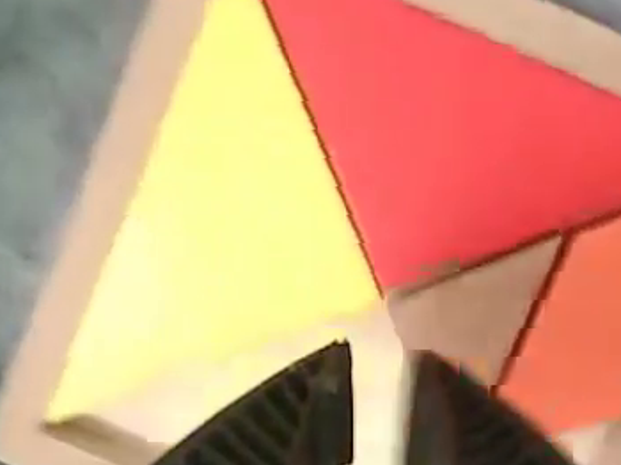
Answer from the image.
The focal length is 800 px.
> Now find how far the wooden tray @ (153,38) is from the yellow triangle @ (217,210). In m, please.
0.033 metres
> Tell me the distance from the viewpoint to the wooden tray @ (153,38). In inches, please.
5.9 inches
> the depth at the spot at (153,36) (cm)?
15.1 centimetres
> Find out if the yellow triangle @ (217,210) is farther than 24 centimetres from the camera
no
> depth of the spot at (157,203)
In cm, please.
15.6 centimetres
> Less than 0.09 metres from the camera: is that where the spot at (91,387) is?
no
